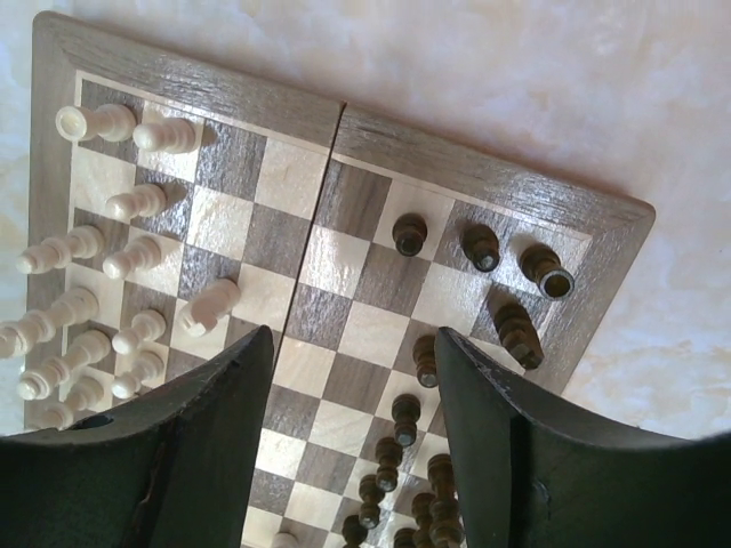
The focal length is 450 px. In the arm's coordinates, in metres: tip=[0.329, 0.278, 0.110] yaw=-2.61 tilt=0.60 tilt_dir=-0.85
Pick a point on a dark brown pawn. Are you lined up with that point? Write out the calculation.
Dark brown pawn: pixel (390, 453)
Where the gripper would land if lowered straight down: (374, 280)
Error right in the picture ≈ 0.011 m
Error up in the picture ≈ -0.096 m
Picture right, in the arm's axes = (cos(yaw), sin(yaw)) = (cos(-2.61), sin(-2.61)) = (-0.862, -0.507)
Picture up, in the arm's axes = (-sin(yaw), cos(yaw)) = (0.507, -0.862)
Move = error right × picture right + error up × picture up = 0.011 × (-0.862, -0.507) + (-0.096) × (0.507, -0.862) = (-0.058, 0.077) m
Goal = tip + move = (0.329, 0.278) + (-0.058, 0.077) = (0.271, 0.355) m
Length of the move = √((-0.058)² + 0.077²) = 0.096 m
Lined up (within 0.02 m)? 0.096 ≥ 0.02, so no
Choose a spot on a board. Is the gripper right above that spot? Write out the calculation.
Board: pixel (288, 199)
Where the gripper would land if lowered straight down: (374, 280)
Error right in the picture ≈ -0.040 m
Error up in the picture ≈ 0.038 m
Picture right, in the arm's axes = (cos(yaw), sin(yaw)) = (cos(-2.61), sin(-2.61)) = (-0.862, -0.507)
Picture up, in the arm's axes = (-sin(yaw), cos(yaw)) = (0.507, -0.862)
Move = error right × picture right + error up × picture up = -0.040 × (-0.862, -0.507) + 0.038 × (0.507, -0.862) = (0.054, -0.012) m
Goal = tip + move = (0.329, 0.278) + (0.054, -0.012) = (0.383, 0.266) m
Length of the move = √(0.054² + (-0.012)²) = 0.055 m
Lined up (within 0.02 m)? 0.055 ≥ 0.02, so no
